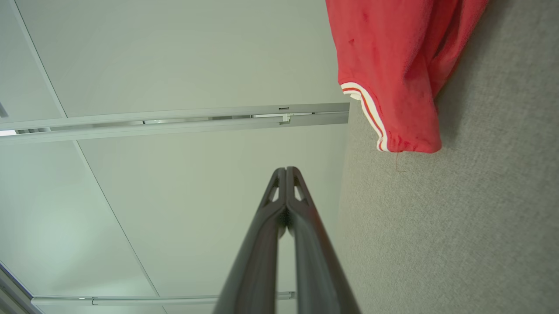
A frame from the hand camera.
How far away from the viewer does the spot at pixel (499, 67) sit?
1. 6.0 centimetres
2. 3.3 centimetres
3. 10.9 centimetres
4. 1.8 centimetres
3
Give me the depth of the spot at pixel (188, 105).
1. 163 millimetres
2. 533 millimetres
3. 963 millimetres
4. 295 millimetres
2
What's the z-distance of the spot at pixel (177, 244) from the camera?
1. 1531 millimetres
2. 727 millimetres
2
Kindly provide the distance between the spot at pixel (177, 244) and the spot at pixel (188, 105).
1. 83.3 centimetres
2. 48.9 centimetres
2
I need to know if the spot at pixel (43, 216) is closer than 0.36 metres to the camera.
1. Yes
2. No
2
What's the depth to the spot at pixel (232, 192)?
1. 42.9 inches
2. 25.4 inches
2
